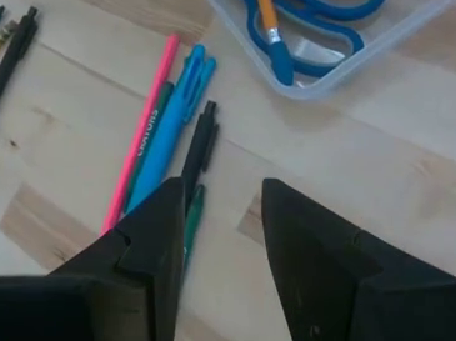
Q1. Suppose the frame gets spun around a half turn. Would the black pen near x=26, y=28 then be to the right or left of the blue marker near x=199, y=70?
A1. right

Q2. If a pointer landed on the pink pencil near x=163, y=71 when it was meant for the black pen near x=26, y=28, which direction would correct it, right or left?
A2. left

